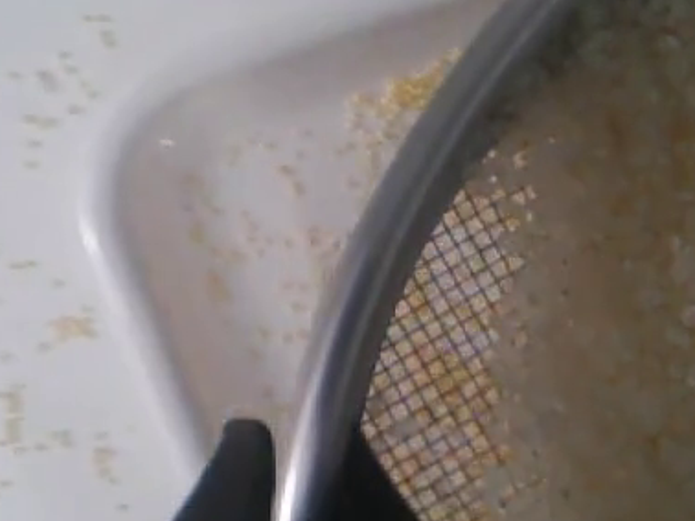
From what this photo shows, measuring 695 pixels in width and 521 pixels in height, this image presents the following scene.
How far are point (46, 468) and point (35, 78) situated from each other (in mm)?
78

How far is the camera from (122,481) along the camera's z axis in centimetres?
18.3

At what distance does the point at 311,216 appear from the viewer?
18.6 centimetres

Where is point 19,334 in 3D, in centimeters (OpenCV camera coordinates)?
(-6.6, 1.5, 17.8)

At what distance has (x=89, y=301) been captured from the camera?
0.591 feet

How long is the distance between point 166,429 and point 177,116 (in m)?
0.062

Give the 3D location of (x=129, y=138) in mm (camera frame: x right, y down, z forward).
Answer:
(-42, -24, 173)

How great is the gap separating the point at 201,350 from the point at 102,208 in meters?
0.035

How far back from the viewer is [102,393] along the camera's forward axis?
0.595ft

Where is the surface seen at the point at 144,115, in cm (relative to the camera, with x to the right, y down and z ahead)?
(-4.0, -2.8, 17.4)

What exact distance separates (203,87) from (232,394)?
0.204ft

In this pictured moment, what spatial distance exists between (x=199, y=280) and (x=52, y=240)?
3.1cm

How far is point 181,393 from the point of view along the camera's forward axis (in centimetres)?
17.7

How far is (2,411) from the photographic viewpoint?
178 mm

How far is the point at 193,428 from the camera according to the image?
0.178 meters

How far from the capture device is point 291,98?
0.184 meters

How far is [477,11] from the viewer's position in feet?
0.632
